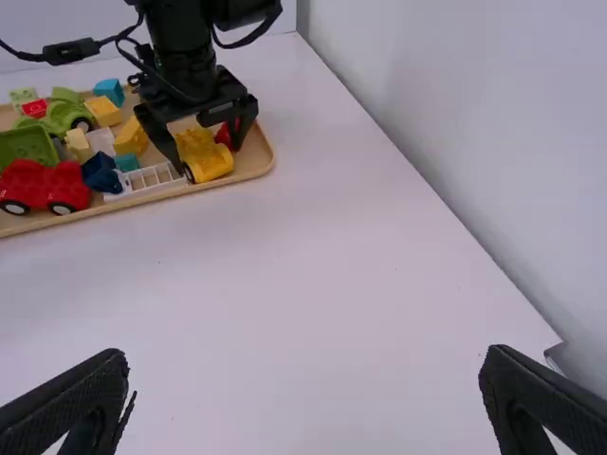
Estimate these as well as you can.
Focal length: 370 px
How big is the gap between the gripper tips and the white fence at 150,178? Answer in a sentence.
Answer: From the end effector fingertips to the white fence at 150,178 it is 0.417 meters.
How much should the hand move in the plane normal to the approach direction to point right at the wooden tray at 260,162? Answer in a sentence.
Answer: The sideways and vertical offset from the gripper's axis to the wooden tray at 260,162 is 0.062 meters left and 0.062 meters down.
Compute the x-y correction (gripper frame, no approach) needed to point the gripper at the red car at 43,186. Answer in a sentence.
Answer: The alignment correction needed for the red car at 43,186 in the gripper's own frame is 0.296 meters left and 0.061 meters down.
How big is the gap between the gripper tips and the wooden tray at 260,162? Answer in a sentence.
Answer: From the end effector fingertips to the wooden tray at 260,162 it is 0.431 meters.
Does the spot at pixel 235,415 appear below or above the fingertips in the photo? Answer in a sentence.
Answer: In the photo, the spot at pixel 235,415 is below the fingertips.
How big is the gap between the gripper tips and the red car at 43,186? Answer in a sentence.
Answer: From the end effector fingertips to the red car at 43,186 it is 0.442 meters.
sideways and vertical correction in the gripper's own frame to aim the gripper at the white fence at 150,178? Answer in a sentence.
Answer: The alignment correction needed for the white fence at 150,178 in the end effector's frame is 0.191 meters left and 0.066 meters down.
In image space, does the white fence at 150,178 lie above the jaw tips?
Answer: Yes.
